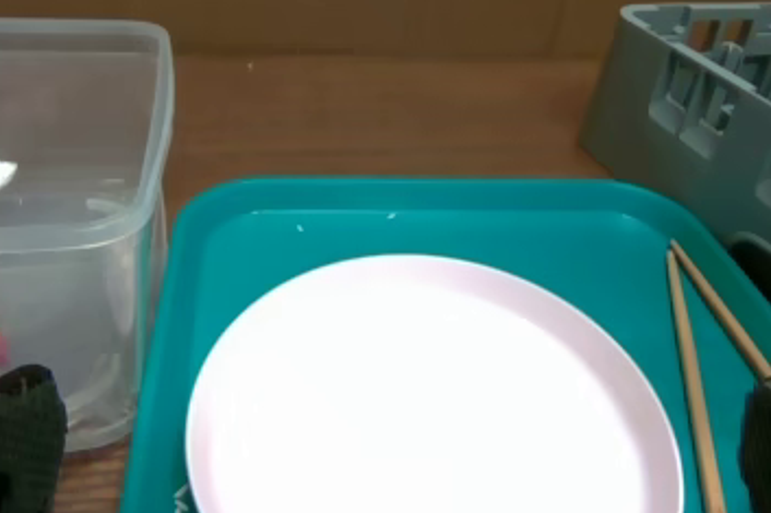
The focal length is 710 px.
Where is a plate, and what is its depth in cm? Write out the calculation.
Location: (426, 411)
Edges: (191, 400), (658, 400)
Size in the image = 658 - 191 = 467 px
Actual size: about 18.7 cm
Depth = focal length * actual size / size in the image = 710 * 18.7 / 467 = 28.4 cm
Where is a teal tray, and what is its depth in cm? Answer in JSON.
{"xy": [571, 232], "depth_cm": 42.2}
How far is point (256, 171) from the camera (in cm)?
44.8
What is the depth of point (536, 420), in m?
0.29
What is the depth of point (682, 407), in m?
0.32
